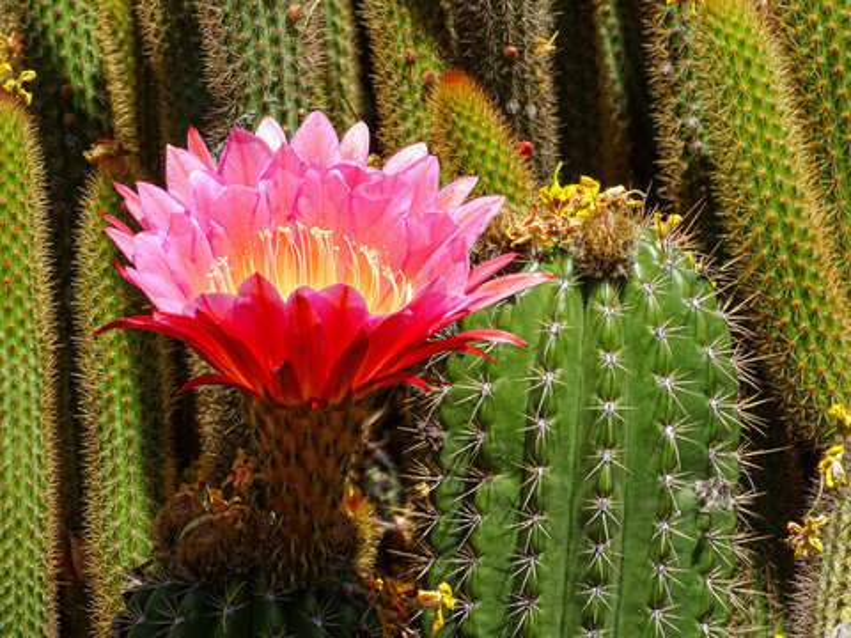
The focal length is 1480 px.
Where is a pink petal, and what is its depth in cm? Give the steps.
Location: (506, 287)
Endpoints: (468, 305), (552, 273)
Apparent span = √((552 − 468)² + (305 − 273)²) = 90 px
Actual span ≈ 2.6 cm
Depth = focal length × actual span ÷ apparent span = 1480 × 2.6 ÷ 90 = 42.8 cm
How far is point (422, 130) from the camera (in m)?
0.602
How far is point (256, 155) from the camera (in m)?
0.436
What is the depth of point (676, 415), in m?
0.488
